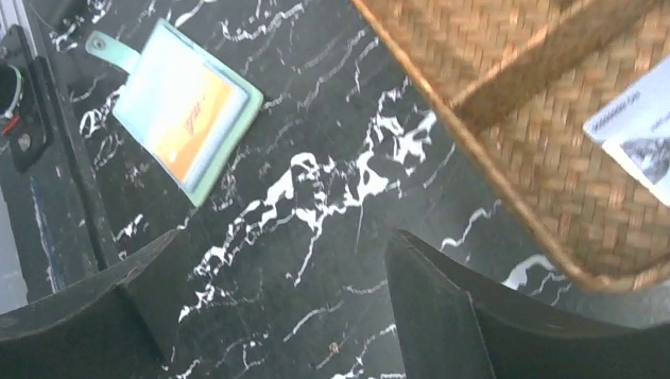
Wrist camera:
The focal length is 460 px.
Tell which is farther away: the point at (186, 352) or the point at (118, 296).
point at (186, 352)
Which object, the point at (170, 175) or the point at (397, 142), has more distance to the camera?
point at (170, 175)
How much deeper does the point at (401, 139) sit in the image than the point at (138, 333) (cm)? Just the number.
19.7
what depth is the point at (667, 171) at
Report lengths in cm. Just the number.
22.7
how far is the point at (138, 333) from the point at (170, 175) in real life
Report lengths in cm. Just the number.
31.1
